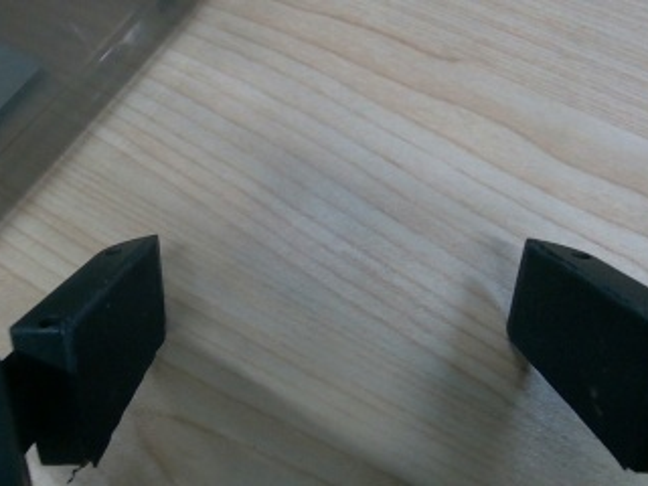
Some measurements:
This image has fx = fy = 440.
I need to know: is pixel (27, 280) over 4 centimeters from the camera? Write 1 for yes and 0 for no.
1
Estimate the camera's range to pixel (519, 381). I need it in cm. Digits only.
10.0
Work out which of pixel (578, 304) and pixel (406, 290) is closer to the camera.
pixel (578, 304)
